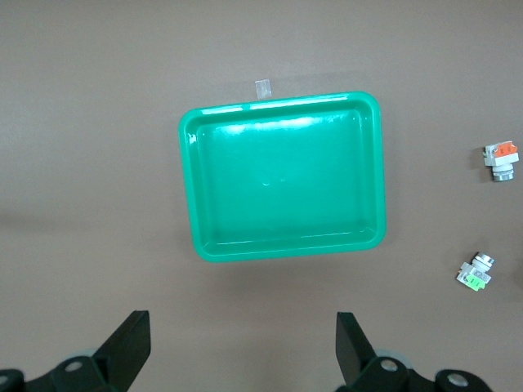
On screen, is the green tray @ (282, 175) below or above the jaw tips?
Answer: In the image, the green tray @ (282, 175) is above the jaw tips.
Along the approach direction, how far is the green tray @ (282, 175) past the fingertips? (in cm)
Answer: About 40.7 centimetres.
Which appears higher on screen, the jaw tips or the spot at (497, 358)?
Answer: In the shot, the jaw tips appear higher than the spot at (497, 358).
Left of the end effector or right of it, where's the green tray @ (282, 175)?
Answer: Pretty sure it's right.
